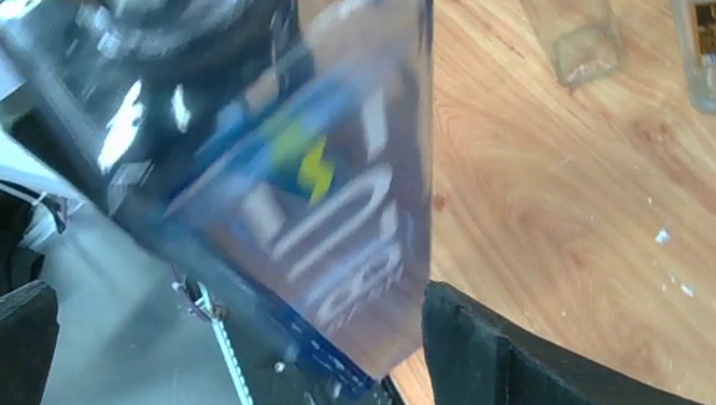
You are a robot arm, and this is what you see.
point 84,282 farther than point 485,111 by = 170 mm.
point 529,246 or point 8,243 farther away = Point 8,243.
line length point 485,111 to point 579,100 = 78 mm.
sensor-to-point 140,311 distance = 694 mm.
line length point 84,268 to point 84,282 = 20 mm.
closer to camera (point 84,268 vs point 579,100) = Point 579,100.
